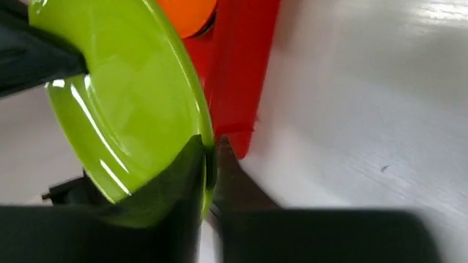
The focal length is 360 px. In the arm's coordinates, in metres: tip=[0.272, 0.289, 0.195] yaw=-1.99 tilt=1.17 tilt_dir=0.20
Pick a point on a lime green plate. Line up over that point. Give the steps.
Lime green plate: at (128, 115)
Going straight down, the gripper lands at: (417, 121)
Offset right in the picture ≈ -0.074 m
Offset up in the picture ≈ 0.006 m
Picture right, in the arm's axes = (cos(yaw), sin(yaw)) = (cos(-1.99), sin(-1.99)) = (-0.407, -0.913)
Picture up, in the arm's axes = (-sin(yaw), cos(yaw)) = (0.913, -0.407)
Move = offset right · picture right + offset up · picture up = -0.074 · (-0.407, -0.913) + 0.006 · (0.913, -0.407) = (0.036, 0.065) m
New position = tip + move = (0.272, 0.289) + (0.036, 0.065) = (0.308, 0.354) m
Distance to move = √(0.036² + 0.065²) = 0.074 m
Lined up before the move (within 0.02 m)? 0.074 ≥ 0.02, so no
